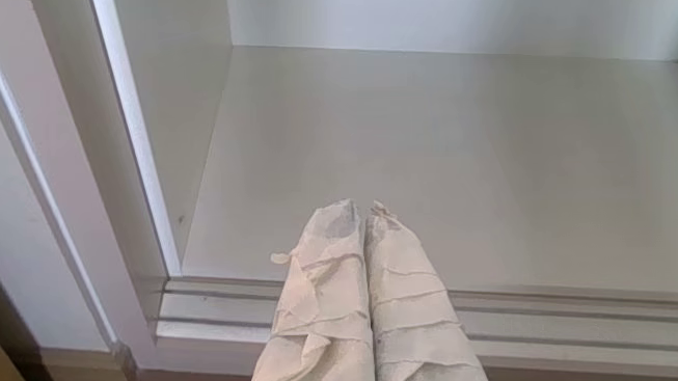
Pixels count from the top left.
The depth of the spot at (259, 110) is 1143 mm.
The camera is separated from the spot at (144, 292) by 798 mm.
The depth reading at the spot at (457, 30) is 1229 mm.
